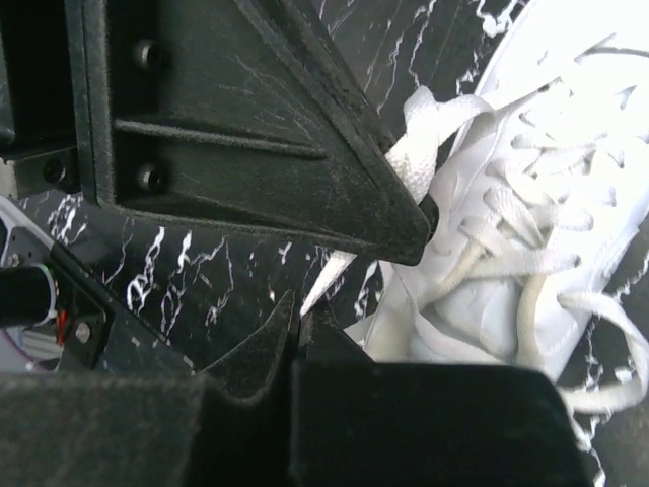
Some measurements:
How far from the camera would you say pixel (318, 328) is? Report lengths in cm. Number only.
10.4
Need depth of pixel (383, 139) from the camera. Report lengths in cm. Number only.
11.2
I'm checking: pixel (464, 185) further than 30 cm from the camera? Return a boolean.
false
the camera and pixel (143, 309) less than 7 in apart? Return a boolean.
false
